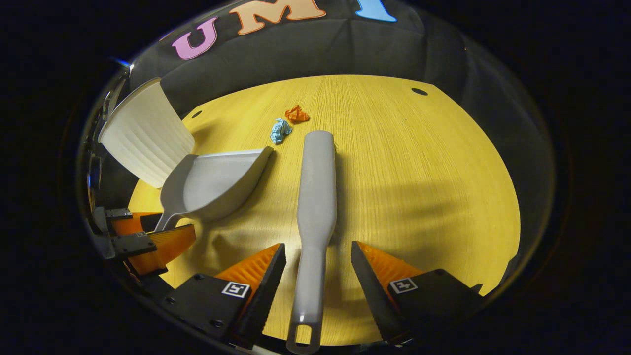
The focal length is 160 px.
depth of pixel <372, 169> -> about 19.4 cm
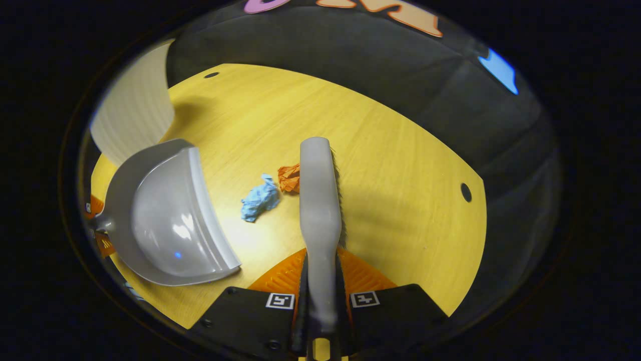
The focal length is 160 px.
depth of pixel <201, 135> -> about 19.8 cm
